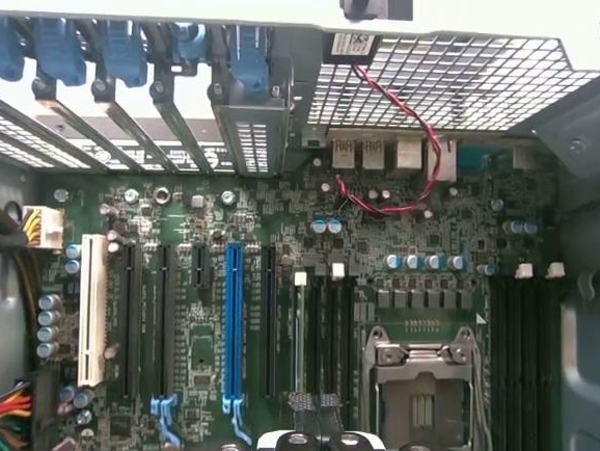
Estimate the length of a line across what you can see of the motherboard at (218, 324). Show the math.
Real span ≈ 27.4 cm
Opposite edges: (39, 338), (491, 305)
Span in pixels = √((491 − 39)² + (338 − 305)²) = 453 px
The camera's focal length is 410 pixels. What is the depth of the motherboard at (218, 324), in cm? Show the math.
Depth = focal length × real span / span in pixels = 410 × 27.4 / 453 = 24.8 cm
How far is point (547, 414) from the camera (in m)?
0.255
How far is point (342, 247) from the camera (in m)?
0.255
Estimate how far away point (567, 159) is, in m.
0.211
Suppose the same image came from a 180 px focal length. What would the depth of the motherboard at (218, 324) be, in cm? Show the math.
Depth = focal length × real span / span in pixels = 180 × 27.4 / 453 = 10.9 cm
